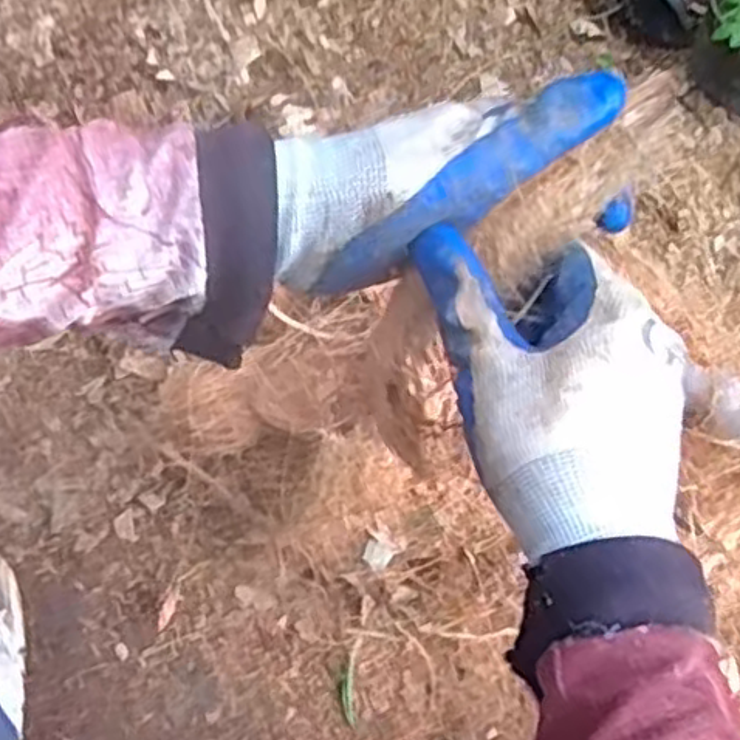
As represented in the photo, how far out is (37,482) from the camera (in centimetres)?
72.9

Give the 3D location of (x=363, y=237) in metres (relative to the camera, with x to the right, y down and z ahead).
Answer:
(-0.002, -0.049, 0.337)

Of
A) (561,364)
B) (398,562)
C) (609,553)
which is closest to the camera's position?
(609,553)

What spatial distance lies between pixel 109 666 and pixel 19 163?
1.563 feet

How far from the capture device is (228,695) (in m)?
0.677

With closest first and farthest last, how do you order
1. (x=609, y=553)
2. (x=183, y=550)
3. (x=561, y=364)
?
(x=609, y=553) → (x=561, y=364) → (x=183, y=550)

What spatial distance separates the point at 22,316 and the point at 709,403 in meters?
0.524

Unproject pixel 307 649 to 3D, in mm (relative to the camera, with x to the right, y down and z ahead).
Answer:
(-47, 210, 681)

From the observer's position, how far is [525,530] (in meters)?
0.302

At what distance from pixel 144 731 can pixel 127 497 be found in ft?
0.570

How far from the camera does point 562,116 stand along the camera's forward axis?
1.119ft

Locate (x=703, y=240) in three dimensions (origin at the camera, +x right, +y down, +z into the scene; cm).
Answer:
(30.2, -11.7, 81.1)

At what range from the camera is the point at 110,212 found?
0.317 metres

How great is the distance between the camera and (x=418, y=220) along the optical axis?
1.095 feet

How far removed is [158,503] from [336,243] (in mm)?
431

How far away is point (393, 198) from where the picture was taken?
32.6cm

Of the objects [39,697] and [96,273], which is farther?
[39,697]

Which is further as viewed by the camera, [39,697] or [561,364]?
[39,697]

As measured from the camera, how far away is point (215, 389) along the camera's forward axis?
702mm

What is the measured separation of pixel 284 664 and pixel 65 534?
0.646 feet

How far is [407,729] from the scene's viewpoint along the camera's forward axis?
664 mm

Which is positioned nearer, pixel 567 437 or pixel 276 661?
pixel 567 437

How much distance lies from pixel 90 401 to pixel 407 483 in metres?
0.282
